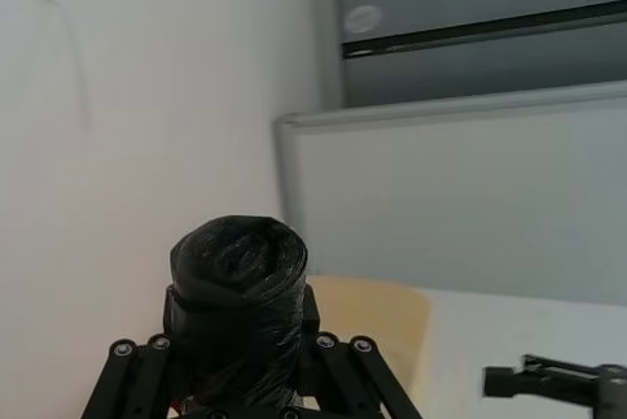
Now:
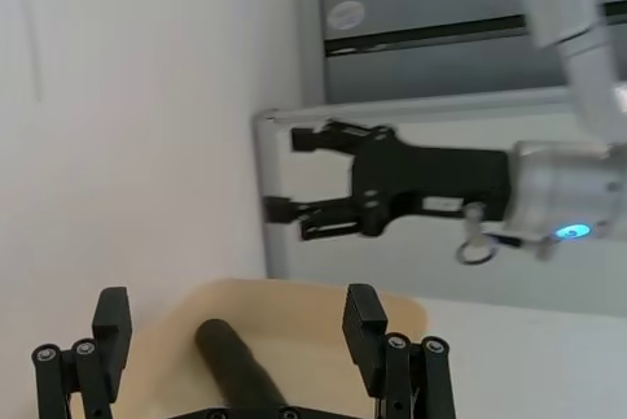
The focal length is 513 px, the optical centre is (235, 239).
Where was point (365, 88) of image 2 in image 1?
[383, 87]
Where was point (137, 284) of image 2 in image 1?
hidden
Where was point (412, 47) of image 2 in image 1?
[426, 46]
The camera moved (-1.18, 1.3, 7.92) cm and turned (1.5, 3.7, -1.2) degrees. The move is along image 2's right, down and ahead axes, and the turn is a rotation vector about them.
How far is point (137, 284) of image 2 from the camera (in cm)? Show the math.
Same point in image 1: hidden, so can't triangulate
Depth by eye: about 56.2 cm
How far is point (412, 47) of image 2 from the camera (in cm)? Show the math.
Same point in image 1: (426, 46)
Lens distortion: small
With the camera's turn undone = (426, 46) rotated by (-1.5, -3.7, 1.2) degrees = (391, 69)
Shift in y = 69 - 47 = 22 px
Pixels from centre = 69 - 239 = -170 px
Depth = (focal length * move down - pixels from centre * move ahead) / shift = (513 * 1.3 - (-170) * 7.92) / 22 = (666.9 - (-1346.4)) / 22 = 2013.3 / 22 = 91.5 cm
